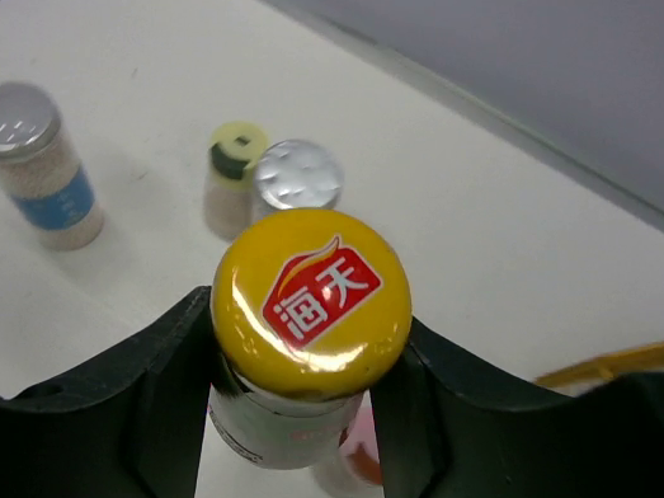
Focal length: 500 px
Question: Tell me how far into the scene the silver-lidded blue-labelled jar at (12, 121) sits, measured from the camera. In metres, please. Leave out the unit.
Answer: 0.318

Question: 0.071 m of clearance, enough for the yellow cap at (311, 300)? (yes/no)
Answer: yes

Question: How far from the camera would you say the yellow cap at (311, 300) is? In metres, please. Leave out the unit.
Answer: 0.095

